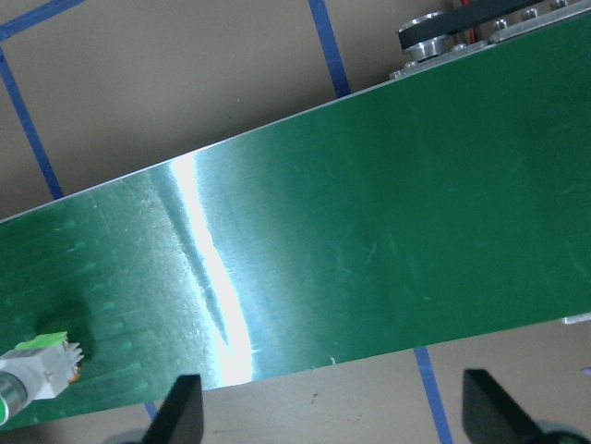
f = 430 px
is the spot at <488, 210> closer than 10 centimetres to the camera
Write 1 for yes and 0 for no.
0
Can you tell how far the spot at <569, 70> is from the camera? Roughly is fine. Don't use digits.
Twenty centimetres.
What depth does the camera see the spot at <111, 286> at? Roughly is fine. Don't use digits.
Twenty-seven centimetres.
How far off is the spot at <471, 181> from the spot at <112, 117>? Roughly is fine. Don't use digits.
Twenty-six centimetres.
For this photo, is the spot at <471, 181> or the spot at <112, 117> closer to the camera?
The spot at <471, 181>.
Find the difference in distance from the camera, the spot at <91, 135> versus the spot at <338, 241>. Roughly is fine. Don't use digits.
Eight centimetres.
